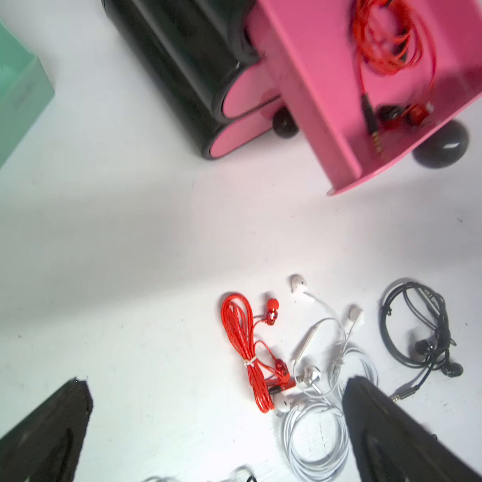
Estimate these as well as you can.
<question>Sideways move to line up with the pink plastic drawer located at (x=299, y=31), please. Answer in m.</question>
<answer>0.054 metres to the right</answer>
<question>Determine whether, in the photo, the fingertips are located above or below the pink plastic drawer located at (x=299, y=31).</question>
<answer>Below</answer>
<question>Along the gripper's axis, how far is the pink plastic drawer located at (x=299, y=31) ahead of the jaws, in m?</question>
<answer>0.154 metres</answer>
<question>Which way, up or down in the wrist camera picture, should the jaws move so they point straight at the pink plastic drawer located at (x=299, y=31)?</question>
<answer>Up</answer>
